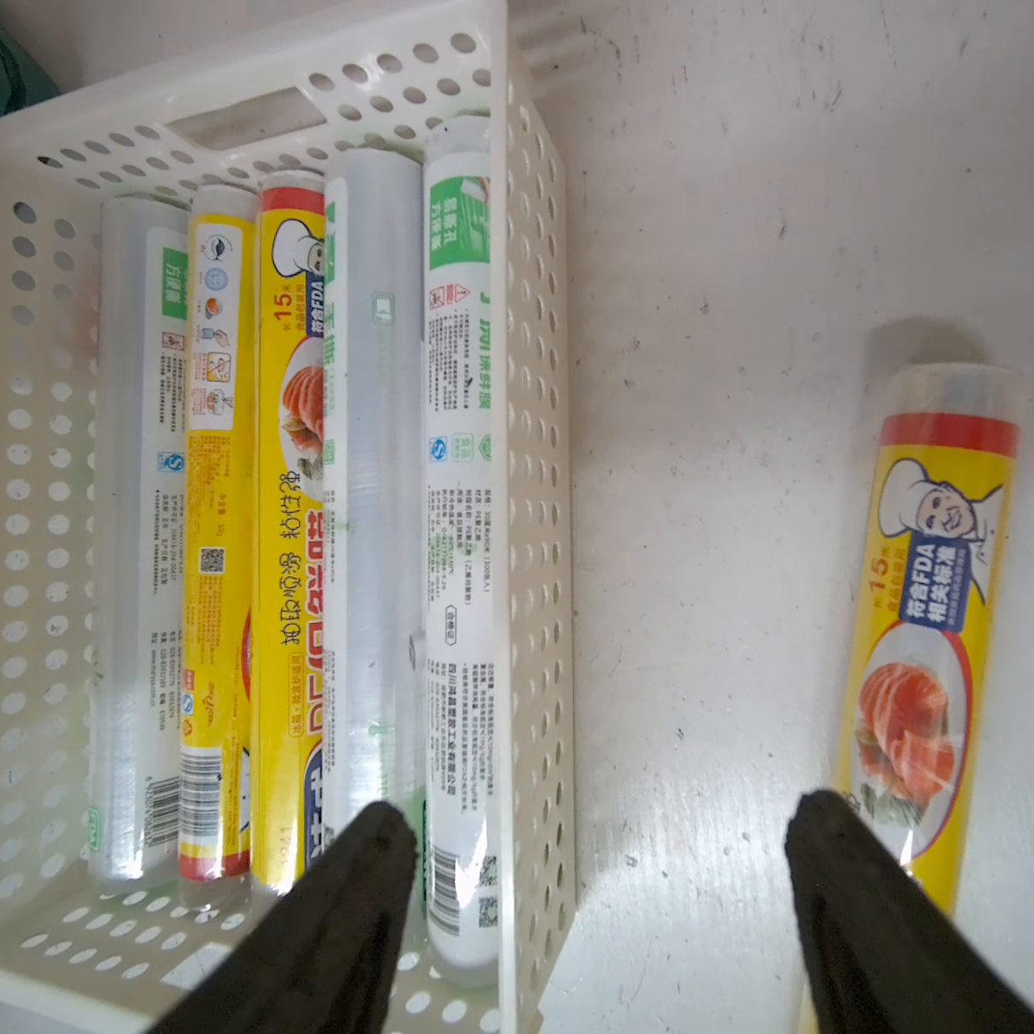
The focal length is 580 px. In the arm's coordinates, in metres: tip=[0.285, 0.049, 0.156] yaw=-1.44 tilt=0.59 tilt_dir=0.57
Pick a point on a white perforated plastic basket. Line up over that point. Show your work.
White perforated plastic basket: pixel (85, 956)
Spot straight below the gripper: (685, 668)
Gap right in the picture ≈ -0.242 m
Gap up in the picture ≈ -0.116 m
Picture right, in the arm's axes = (cos(yaw), sin(yaw)) = (cos(-1.44), sin(-1.44)) = (0.130, -0.991)
Picture up, in the arm's axes = (-sin(yaw), cos(yaw)) = (0.991, 0.130)
Move = gap right * picture right + gap up * picture up = -0.242 * (0.130, -0.991) + (-0.116) * (0.991, 0.130) = (-0.146, 0.225) m
New position = tip + move = (0.285, 0.049) + (-0.146, 0.225) = (0.139, 0.274) m
Distance to move = sqrt((-0.146)^2 + 0.225^2) = 0.268 m
Lined up before moving (within 0.02 m)? 0.268 >= 0.02, so no
